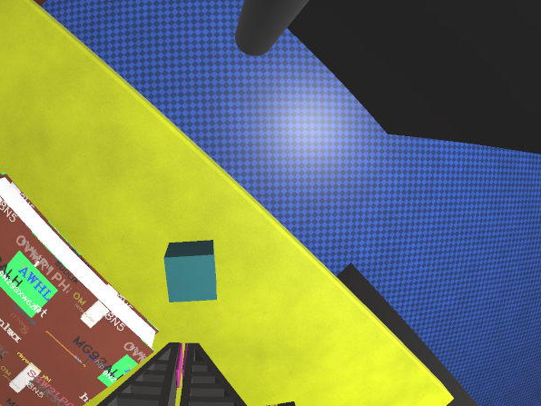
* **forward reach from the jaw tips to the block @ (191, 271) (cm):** 8
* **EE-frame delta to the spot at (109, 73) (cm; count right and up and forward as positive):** (-5, +11, +10)
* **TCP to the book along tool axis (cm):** 8
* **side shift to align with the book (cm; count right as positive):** -12
